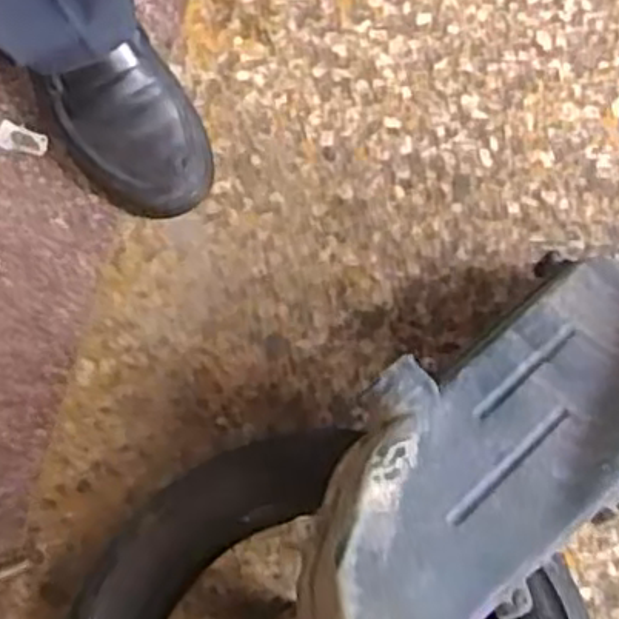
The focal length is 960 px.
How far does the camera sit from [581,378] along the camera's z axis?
58.7cm

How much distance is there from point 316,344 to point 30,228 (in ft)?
0.814

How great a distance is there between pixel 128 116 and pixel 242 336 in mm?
191

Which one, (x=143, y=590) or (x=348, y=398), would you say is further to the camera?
(x=348, y=398)

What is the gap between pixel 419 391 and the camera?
0.539 meters

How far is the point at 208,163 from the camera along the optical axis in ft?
2.539

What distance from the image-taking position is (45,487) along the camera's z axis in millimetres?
739

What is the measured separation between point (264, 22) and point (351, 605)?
525mm

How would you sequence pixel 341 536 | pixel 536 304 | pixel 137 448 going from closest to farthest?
pixel 341 536 → pixel 536 304 → pixel 137 448

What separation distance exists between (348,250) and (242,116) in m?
0.143

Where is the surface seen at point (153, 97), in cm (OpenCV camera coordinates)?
(-12.0, -16.3, 74.9)

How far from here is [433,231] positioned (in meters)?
0.779

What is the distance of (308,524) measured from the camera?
1.684ft

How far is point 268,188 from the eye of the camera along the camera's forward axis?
786 millimetres

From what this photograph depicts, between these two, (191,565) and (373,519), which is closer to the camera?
(373,519)

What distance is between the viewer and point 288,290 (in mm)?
770

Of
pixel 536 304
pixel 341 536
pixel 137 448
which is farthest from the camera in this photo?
pixel 137 448

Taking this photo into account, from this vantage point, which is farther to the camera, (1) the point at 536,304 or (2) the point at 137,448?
(2) the point at 137,448

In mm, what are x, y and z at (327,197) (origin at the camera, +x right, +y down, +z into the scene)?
(15, -91, 786)

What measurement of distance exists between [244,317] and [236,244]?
0.198 ft

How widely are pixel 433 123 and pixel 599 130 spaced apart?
13.8 cm

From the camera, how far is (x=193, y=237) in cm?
77.8

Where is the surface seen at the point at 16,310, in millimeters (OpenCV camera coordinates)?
(-232, 1, 770)
